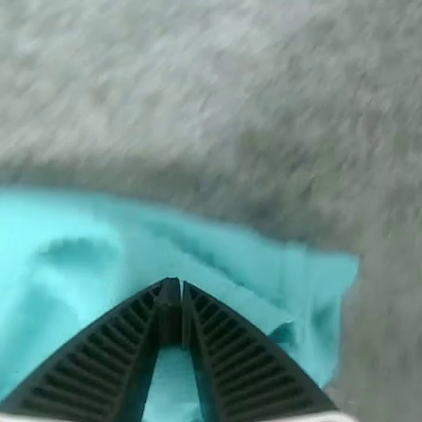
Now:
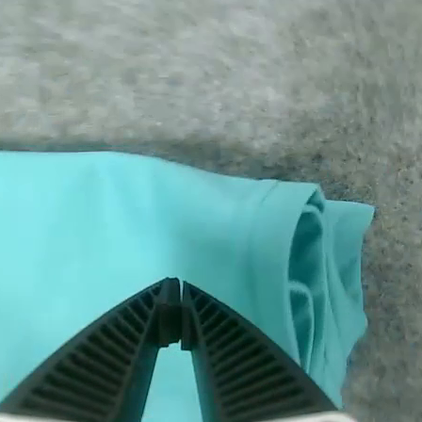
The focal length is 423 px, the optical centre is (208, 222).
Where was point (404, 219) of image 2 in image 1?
[392, 260]
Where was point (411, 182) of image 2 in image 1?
[405, 221]
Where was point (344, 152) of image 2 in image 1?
[337, 187]
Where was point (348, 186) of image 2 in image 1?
[337, 225]
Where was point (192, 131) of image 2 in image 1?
[170, 161]
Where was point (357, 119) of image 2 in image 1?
[356, 150]
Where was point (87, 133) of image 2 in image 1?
[53, 162]
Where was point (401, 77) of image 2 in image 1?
[412, 101]
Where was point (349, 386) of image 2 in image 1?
hidden
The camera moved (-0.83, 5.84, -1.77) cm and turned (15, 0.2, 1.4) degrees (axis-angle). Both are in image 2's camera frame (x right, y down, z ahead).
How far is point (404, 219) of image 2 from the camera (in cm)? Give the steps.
In image 1: (392, 260)
Lens distortion: small
Corrected for the turn = (392, 260) rotated by (-15, -0.2, -1.4) degrees = (403, 372)
Shift in y = 372 - 219 = 153 px
Pixels from centre = 372 - 222 = 150 px
Depth = (focal length · move down - pixels from centre · move ahead) / shift = (423 · 5.84 - 150 · (-1.77)) / 153 = (2470.32 - (-265.5)) / 153 = 2735.82 / 153 = 17.9 cm
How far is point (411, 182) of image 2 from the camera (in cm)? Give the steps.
In image 1: (405, 221)
Lens distortion: small
Corrected for the turn = (405, 221) rotated by (-15, -0.2, -1.4) degrees = (411, 329)
Shift in y = 329 - 182 = 147 px
Pixels from centre = 329 - 222 = 107 px
Depth = (focal length · move down - pixels from centre · move ahead) / shift = (423 · 5.84 - 107 · (-1.77)) / 147 = (2470.32 - (-189.39)) / 147 = 2659.71 / 147 = 18.1 cm
